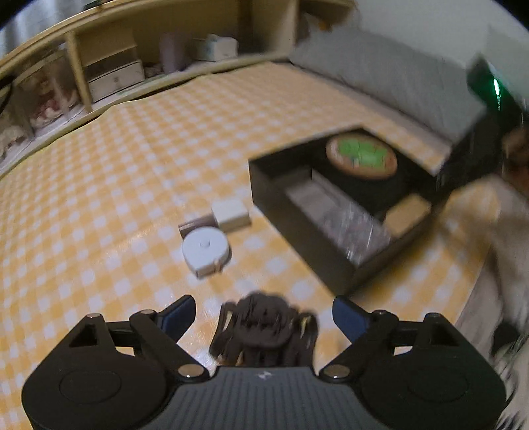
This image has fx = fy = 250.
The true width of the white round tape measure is 5.2 centimetres.
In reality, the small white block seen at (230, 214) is 3.9 centimetres wide.
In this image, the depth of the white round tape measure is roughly 26.7 centimetres.
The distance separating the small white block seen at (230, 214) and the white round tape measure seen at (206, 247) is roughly 5.2 centimetres.
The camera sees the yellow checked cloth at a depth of 30.5 centimetres.
